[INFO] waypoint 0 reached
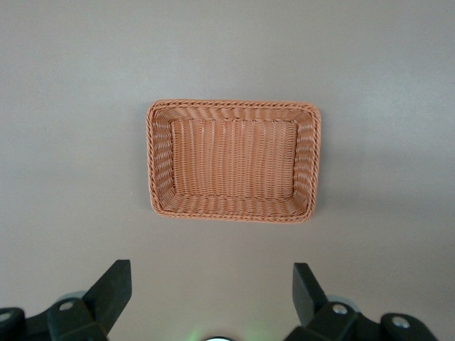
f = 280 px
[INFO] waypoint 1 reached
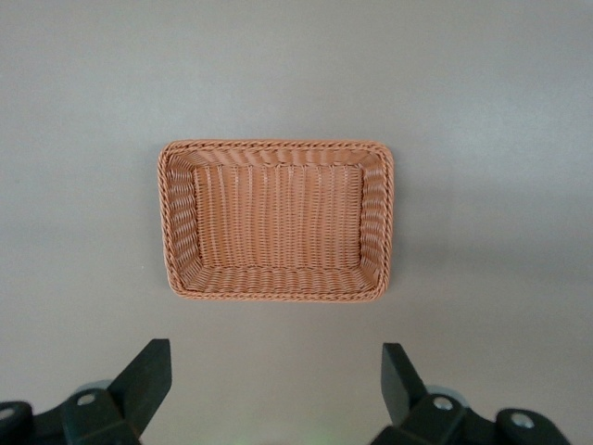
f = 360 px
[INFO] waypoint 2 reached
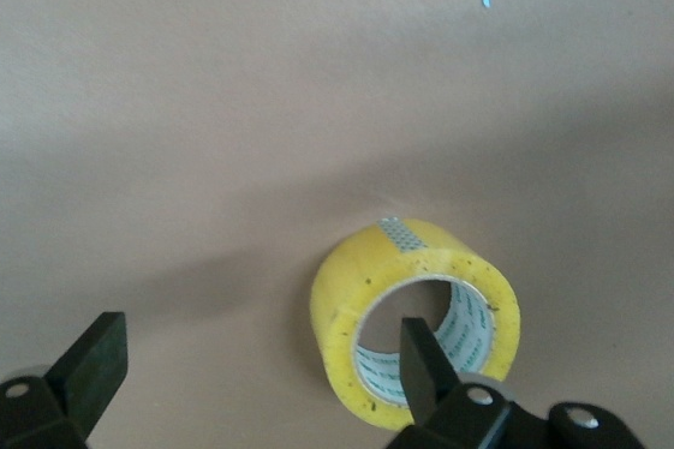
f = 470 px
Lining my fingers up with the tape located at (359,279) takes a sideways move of 4.4 cm right.
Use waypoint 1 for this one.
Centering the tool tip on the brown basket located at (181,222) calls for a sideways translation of 17.8 cm left.
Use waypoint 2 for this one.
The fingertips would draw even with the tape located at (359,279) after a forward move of 7.4 cm.
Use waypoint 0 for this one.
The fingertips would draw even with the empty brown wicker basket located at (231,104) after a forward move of 38.7 cm.
